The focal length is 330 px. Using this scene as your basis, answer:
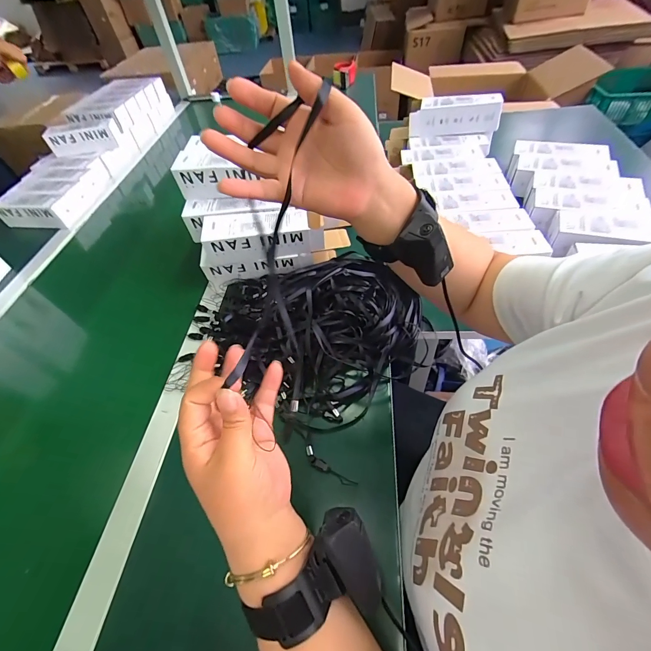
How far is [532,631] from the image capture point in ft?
0.544

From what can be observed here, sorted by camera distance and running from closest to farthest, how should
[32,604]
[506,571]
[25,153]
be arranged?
1. [506,571]
2. [32,604]
3. [25,153]

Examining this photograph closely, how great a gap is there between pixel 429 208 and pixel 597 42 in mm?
2337

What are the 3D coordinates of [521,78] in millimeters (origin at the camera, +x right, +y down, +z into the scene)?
(791, -998, 1329)

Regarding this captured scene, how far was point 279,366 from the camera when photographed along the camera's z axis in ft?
0.911

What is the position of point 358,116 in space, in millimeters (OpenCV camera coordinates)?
(25, -160, 252)

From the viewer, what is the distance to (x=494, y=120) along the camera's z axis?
0.756m

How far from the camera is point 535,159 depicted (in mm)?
701

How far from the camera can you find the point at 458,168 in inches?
27.49

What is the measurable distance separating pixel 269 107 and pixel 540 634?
14.98 inches

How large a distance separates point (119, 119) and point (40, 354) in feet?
2.477

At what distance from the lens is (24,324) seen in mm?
775

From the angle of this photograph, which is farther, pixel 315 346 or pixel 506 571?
pixel 315 346

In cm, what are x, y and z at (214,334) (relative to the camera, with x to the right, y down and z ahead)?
(-18.1, 1.4, 53.6)

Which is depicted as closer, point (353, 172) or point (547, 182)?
point (353, 172)

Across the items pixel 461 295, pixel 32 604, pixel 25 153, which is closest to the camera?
pixel 461 295

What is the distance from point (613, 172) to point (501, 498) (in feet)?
2.400

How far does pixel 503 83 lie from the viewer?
1.327 meters

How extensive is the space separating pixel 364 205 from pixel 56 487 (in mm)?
684

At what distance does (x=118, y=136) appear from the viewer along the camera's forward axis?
1.008 metres

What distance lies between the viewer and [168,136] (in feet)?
4.386

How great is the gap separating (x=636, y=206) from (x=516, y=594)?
26.56 inches
